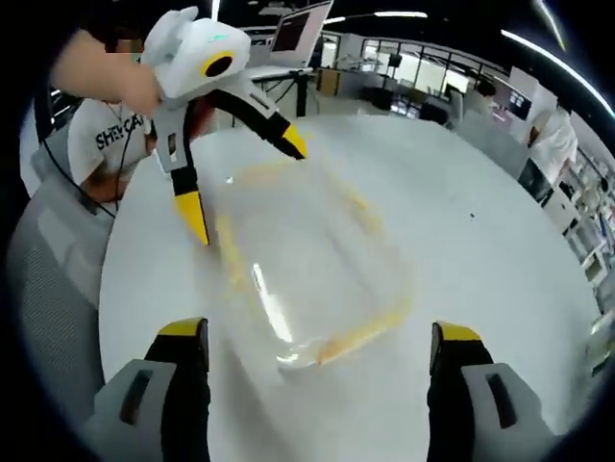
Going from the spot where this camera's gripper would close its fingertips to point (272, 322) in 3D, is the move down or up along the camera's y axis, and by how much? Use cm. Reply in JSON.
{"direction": "down", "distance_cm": 2.3}

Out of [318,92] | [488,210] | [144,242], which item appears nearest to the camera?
[144,242]

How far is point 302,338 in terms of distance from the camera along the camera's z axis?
158mm

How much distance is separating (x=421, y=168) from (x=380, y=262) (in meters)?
0.290

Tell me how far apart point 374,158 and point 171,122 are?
364 millimetres

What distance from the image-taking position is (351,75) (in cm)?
356.5

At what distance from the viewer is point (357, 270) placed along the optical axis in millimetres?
207

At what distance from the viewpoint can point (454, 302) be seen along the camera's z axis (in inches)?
7.22

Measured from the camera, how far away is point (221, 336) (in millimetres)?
150

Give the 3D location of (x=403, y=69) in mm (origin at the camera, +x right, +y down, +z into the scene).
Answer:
(1965, -3643, 3081)

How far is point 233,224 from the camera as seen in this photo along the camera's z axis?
23.7cm

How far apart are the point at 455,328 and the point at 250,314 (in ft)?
0.526

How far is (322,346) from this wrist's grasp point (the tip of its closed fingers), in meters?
0.048

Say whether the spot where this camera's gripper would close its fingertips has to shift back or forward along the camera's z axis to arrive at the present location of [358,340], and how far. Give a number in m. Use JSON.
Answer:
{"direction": "forward", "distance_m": 0.031}

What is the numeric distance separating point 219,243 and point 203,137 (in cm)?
38.4

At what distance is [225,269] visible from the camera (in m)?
0.195

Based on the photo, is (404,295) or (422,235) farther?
(422,235)

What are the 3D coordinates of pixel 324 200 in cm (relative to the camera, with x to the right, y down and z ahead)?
(1.4, -4.6, 27.8)

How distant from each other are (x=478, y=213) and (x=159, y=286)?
1.700 ft

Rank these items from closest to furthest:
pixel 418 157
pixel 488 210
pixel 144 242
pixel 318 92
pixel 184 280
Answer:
1. pixel 184 280
2. pixel 144 242
3. pixel 488 210
4. pixel 418 157
5. pixel 318 92

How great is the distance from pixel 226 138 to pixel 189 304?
1.315ft

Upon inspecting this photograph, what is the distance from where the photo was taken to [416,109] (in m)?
3.236

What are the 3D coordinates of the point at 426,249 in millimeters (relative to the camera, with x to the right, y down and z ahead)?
(143, 20, 233)

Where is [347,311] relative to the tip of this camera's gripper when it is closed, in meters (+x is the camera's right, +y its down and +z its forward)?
(0.019, 0.016, 0.049)

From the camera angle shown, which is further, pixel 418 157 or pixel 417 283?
pixel 418 157

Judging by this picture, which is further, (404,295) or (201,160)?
(201,160)

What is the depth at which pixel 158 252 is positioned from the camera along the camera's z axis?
198 millimetres
